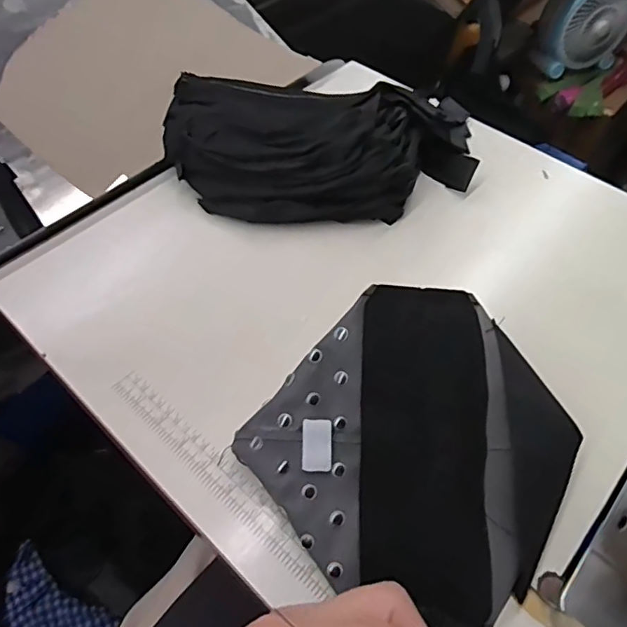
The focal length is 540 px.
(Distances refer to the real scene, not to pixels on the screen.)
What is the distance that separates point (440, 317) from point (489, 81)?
122.3cm

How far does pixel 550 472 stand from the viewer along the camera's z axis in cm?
36.2

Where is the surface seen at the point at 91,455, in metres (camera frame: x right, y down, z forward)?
(-0.304, 0.194, 0.741)

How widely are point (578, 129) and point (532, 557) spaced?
141.0cm

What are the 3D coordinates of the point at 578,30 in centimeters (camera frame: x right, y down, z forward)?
(69.0, -73.9, 142.1)

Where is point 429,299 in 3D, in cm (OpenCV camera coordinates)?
(8.0, -1.0, 37.9)

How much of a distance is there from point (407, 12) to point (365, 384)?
1.494m

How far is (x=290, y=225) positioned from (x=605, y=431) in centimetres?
32.8

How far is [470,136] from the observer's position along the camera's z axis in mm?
640

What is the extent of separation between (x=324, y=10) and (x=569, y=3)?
25.36 inches

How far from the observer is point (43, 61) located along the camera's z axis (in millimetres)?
697

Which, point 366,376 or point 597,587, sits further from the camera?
point 597,587

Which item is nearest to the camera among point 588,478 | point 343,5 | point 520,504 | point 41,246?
point 520,504

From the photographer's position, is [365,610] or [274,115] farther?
[274,115]

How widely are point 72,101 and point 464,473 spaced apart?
0.668 m

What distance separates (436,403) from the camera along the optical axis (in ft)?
1.182

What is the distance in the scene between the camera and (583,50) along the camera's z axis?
1.453 m

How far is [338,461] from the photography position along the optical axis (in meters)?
0.362

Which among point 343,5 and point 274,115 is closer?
point 274,115

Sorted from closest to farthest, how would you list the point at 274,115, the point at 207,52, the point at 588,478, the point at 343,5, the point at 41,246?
the point at 588,478, the point at 41,246, the point at 274,115, the point at 207,52, the point at 343,5

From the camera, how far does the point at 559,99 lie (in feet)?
4.857

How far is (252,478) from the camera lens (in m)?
0.390

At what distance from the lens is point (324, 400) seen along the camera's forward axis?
370mm
